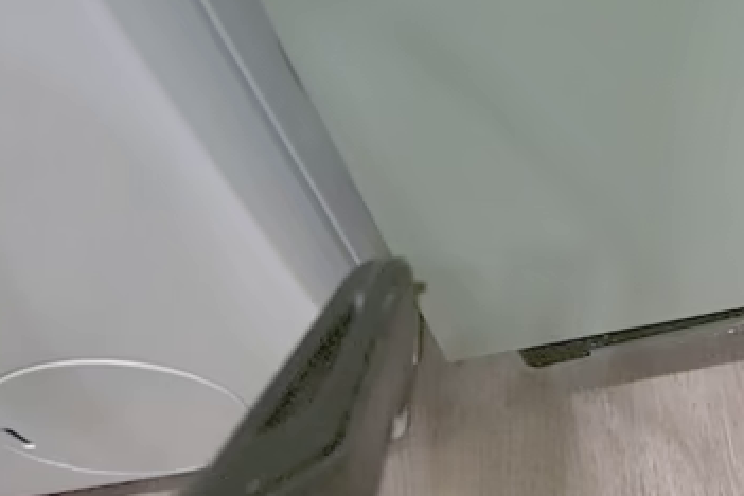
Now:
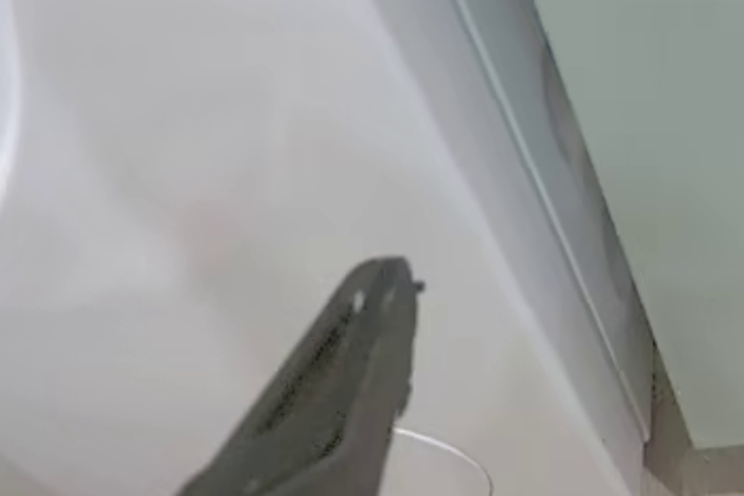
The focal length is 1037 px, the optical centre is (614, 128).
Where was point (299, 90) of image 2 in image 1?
out of view
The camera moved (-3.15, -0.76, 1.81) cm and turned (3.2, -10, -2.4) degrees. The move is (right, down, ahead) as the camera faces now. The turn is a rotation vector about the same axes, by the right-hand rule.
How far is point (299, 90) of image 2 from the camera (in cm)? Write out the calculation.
Same point in image 1: out of view, so can't triangulate
Depth by eye ≈ 28.8 cm
